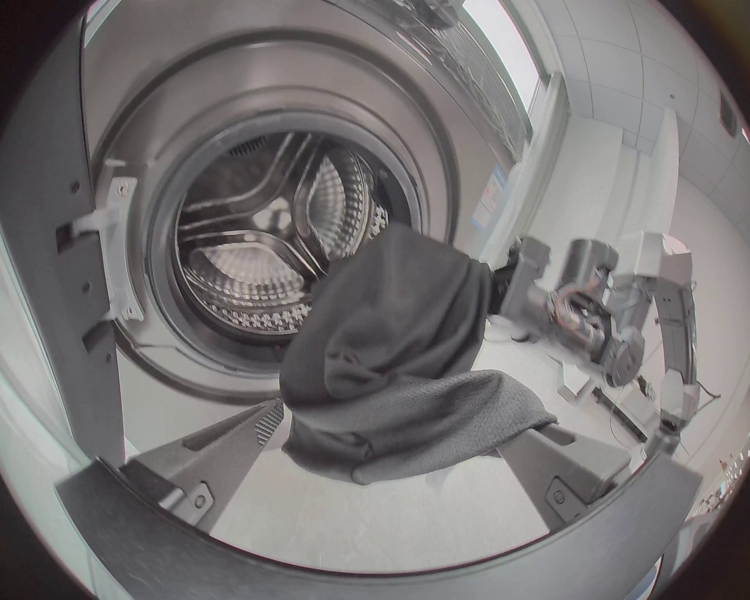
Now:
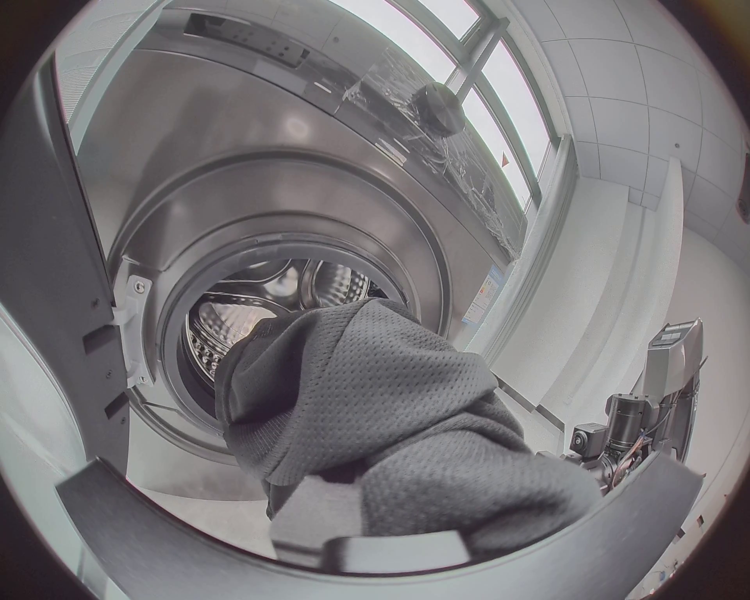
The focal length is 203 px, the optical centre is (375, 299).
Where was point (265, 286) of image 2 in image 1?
[254, 219]
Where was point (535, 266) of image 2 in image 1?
[529, 201]
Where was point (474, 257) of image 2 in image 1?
[478, 151]
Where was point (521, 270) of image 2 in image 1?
[515, 205]
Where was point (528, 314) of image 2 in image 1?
hidden
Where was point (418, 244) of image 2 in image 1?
[423, 128]
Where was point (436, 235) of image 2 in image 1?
[440, 120]
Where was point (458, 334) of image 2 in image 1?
[467, 238]
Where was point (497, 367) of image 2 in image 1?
hidden
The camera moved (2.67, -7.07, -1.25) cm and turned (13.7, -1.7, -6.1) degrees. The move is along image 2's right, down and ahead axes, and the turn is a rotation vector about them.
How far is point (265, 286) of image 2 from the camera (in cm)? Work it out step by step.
Match in image 1: (254, 219)
Lens distortion: too large to triangulate
Depth by eye ≈ 43.3 cm
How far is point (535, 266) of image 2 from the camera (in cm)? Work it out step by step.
Match in image 1: (529, 201)
Lens distortion: too large to triangulate
Depth by eye ≈ 164.2 cm
